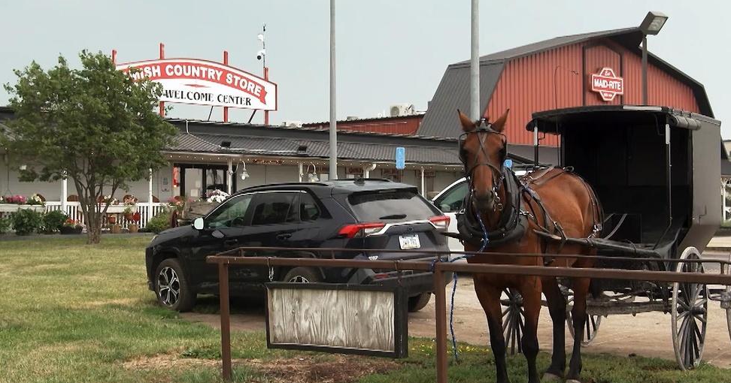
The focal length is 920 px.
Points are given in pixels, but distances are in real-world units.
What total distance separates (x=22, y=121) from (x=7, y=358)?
60.1 ft

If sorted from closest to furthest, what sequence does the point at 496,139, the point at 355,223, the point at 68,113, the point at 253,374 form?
the point at 496,139 < the point at 253,374 < the point at 355,223 < the point at 68,113

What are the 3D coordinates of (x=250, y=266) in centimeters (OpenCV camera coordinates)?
(-151, 99, 1215)

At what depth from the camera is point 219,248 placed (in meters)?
12.6

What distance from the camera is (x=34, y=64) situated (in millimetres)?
26646

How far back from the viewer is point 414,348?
925 cm

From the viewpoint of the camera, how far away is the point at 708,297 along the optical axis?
8799 millimetres

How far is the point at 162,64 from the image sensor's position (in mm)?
43686

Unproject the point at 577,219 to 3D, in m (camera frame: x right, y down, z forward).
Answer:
(1.86, 0.25, 8.01)

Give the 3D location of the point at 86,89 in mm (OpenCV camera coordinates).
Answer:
(-7926, -2899, 26380)

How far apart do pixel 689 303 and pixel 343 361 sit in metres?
3.25

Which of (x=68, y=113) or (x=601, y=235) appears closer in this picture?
(x=601, y=235)

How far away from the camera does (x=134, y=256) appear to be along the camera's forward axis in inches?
864

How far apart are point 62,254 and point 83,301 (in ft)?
29.5

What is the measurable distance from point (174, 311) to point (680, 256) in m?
7.04

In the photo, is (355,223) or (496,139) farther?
(355,223)

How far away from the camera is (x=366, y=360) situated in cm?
866

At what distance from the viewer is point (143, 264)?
1992 cm

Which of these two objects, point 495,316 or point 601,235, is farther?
point 601,235

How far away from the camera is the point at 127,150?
84.4 feet

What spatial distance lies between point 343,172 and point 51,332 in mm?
29634

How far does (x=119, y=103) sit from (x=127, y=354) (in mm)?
18386

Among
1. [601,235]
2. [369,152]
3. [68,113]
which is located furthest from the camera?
[369,152]
